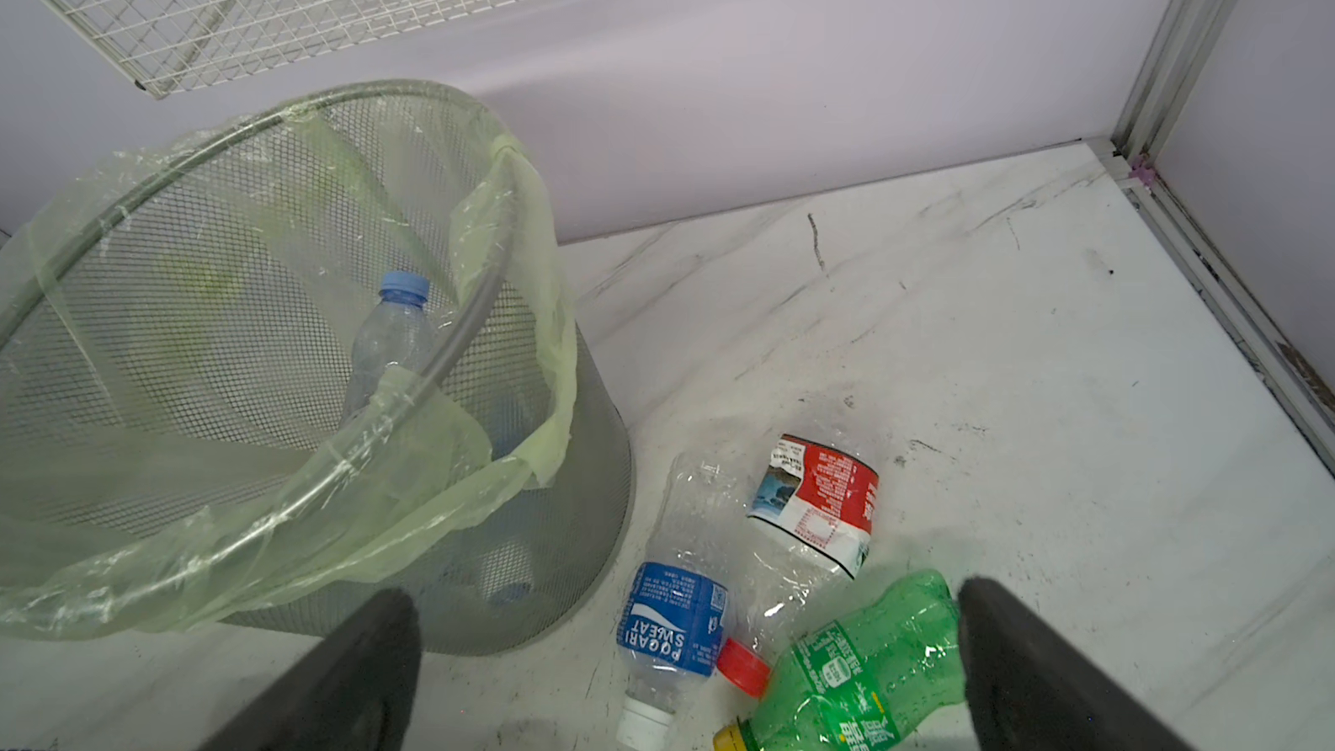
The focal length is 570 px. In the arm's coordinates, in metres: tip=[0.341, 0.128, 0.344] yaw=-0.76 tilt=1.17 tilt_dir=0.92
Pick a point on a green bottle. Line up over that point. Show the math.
Green bottle: at (866, 676)
Where the gripper would land: (806, 743)
Error right in the picture ~ 0.036 m
Error up in the picture ~ 0.026 m
Picture right, in the arm's axes = (cos(yaw), sin(yaw)) = (cos(-0.76), sin(-0.76)) = (0.725, -0.689)
Picture up, in the arm's axes = (-sin(yaw), cos(yaw)) = (0.689, 0.725)
Move = error right * picture right + error up * picture up = 0.036 * (0.725, -0.689) + 0.026 * (0.689, 0.725) = (0.044, -0.006) m
New position = tip + move = (0.341, 0.128) + (0.044, -0.006) = (0.385, 0.122) m
Distance to move = sqrt(0.044**2 + (-0.006)**2) = 0.044 m
Lined up to begin with (within 0.02 m)? 0.044 >= 0.02, so no
